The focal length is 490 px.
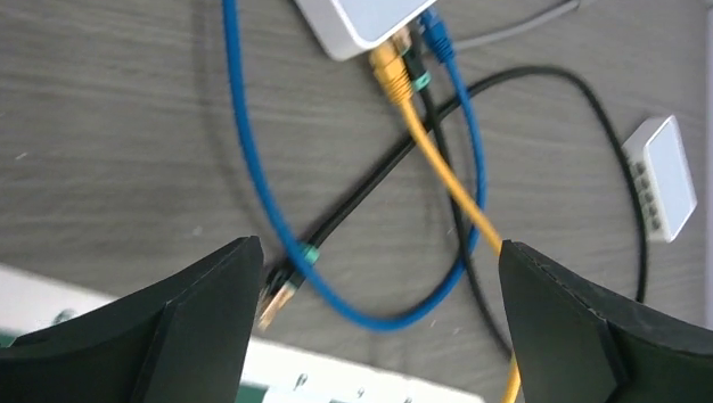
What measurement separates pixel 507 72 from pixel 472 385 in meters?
0.213

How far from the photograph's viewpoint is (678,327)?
3.19 inches

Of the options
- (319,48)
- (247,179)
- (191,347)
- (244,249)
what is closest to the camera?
(191,347)

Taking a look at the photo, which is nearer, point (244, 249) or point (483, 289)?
point (244, 249)

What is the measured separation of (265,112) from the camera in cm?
23.8

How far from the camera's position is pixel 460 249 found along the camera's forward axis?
0.308 metres

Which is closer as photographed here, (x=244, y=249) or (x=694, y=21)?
(x=244, y=249)

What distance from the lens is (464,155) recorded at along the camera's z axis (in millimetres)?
315

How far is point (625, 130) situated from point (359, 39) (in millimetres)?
320

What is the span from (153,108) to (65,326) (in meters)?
0.140

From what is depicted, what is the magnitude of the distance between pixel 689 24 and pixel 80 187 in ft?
1.998

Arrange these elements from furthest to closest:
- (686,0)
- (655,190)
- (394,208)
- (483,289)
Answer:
1. (686,0)
2. (655,190)
3. (483,289)
4. (394,208)

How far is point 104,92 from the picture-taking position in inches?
7.86

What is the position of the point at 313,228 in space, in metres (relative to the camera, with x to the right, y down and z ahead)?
(-0.021, 0.014, 0.253)

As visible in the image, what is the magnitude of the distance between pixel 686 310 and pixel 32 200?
585mm

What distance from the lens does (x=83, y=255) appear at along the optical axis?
0.196 m

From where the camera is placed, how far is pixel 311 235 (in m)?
0.252

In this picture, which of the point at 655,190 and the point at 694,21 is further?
the point at 694,21

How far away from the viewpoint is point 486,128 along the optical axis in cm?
32.7

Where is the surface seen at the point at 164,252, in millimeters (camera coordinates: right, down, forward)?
(-80, 21, 212)

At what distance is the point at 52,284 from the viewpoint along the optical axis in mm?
190

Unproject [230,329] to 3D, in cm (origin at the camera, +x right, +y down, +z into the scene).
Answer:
(-3.1, 3.2, 12.6)
